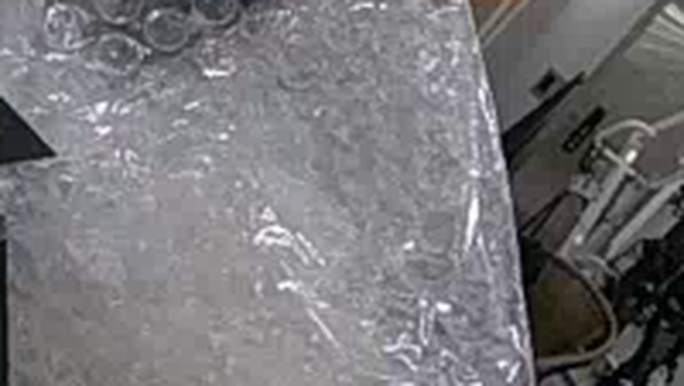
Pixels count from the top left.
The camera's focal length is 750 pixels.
Query: Distance of the spot at column 528, row 32 from the lens in cm? A rough figure will do.
Result: 516
Query: In this photo, does the spot at column 572, row 66 lie less than 1000 centimeters from the point the shot was taken from?
Result: Yes.
Query: Which of the spot at column 542, row 278 and the spot at column 552, row 165 is at the front, depth-wise?
Result: spot at column 542, row 278
Query: Tell me how far it is between the spot at column 658, row 49 and the spot at column 607, row 213. Give it in cm. A rough figure will do.
Result: 160
Query: How far is the spot at column 607, row 213 from where the picture was taken in cm? A rough figure will do.
Result: 368
Query: Does the spot at column 589, row 295 fall at a range of less than 100 centimeters from the camera?
Result: No.
